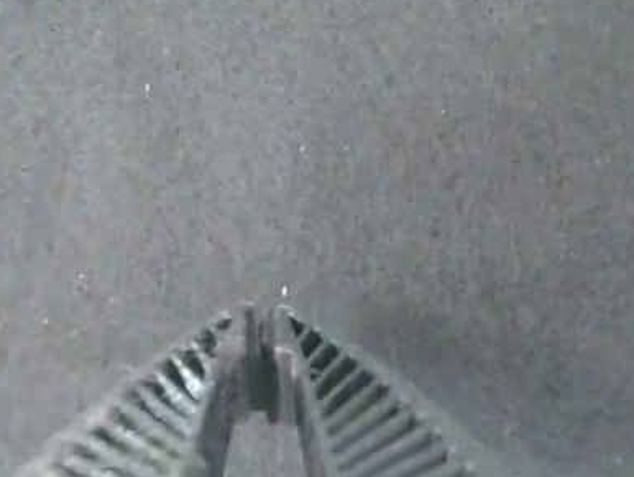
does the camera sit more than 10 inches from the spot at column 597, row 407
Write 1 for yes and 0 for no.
0
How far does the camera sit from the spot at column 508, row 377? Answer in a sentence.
The camera sees the spot at column 508, row 377 at a depth of 5 inches.
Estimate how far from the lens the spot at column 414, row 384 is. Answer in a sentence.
The distance between the lens and the spot at column 414, row 384 is 5 inches.
